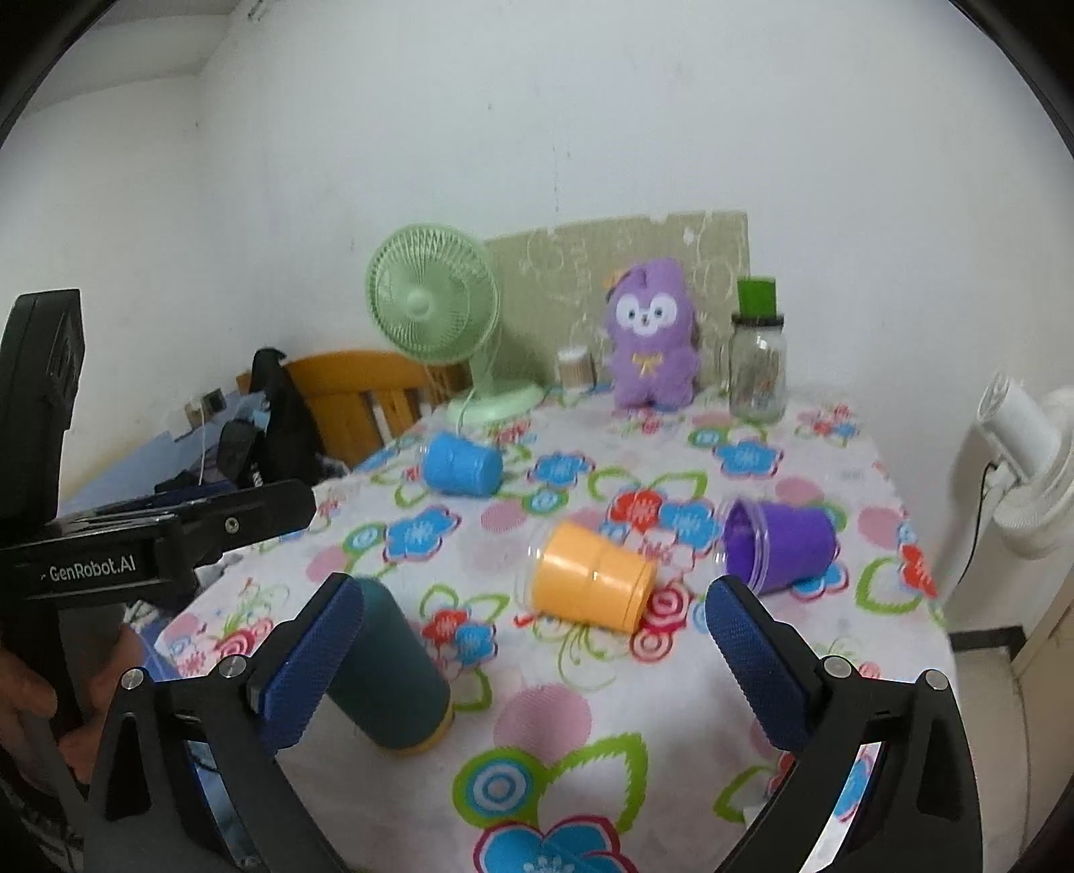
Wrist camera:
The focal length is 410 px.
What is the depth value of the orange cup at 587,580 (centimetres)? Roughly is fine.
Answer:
25
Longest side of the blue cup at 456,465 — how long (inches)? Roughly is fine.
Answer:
4
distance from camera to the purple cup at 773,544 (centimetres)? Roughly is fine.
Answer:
23
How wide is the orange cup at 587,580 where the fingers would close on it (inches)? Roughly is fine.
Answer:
3
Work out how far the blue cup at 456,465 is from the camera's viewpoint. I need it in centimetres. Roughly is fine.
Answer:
44
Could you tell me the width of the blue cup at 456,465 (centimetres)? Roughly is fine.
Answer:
6
